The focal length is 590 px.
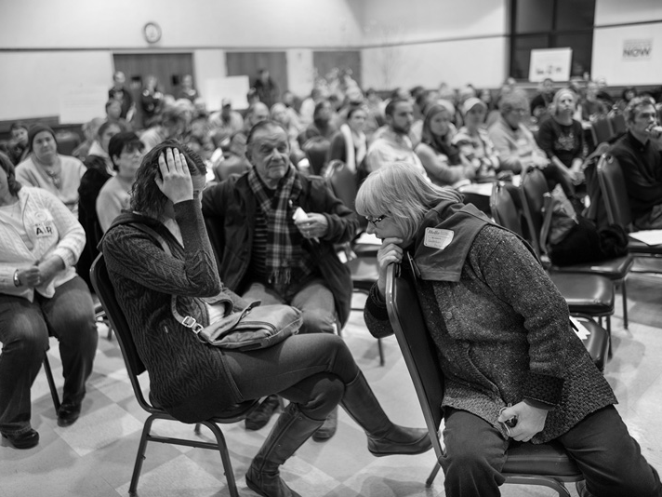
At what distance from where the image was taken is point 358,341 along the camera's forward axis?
3170mm

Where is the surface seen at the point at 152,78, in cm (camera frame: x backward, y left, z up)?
(-1076, 327, 310)

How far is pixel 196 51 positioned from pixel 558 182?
10.4 metres

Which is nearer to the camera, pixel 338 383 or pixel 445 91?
pixel 338 383

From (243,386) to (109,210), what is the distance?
1.40 m

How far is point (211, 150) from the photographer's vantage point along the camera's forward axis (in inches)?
208

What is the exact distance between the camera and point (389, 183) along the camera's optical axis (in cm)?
158

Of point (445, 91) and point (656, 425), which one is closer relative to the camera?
point (656, 425)

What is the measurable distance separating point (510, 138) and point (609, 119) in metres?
1.97

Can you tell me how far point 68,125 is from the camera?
10.4 metres

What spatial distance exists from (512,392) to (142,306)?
40.7 inches

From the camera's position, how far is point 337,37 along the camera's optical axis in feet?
49.5

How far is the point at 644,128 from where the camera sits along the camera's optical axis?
11.3ft

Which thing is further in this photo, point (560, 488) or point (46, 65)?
point (46, 65)

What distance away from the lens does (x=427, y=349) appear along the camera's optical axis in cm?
156

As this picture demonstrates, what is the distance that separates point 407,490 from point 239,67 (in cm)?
1236

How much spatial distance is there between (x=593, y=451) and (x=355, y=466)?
943 mm

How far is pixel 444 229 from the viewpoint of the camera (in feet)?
4.98

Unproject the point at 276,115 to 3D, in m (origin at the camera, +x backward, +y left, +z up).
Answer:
(-7.06, 0.65, 1.58)

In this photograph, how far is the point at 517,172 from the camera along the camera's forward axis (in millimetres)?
4724

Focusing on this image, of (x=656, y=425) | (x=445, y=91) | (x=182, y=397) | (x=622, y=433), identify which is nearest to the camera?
(x=622, y=433)

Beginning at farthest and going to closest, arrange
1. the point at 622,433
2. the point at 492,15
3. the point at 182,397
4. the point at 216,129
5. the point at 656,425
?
the point at 492,15, the point at 216,129, the point at 656,425, the point at 182,397, the point at 622,433

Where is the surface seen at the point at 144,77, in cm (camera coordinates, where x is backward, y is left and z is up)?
(-1163, 369, 337)
